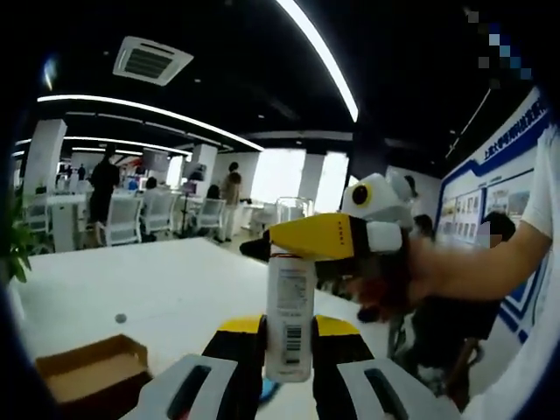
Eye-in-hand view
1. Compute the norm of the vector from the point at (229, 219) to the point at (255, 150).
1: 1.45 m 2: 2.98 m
2
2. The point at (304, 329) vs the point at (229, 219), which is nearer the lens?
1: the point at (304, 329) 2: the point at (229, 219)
1
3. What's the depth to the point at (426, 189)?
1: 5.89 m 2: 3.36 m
2
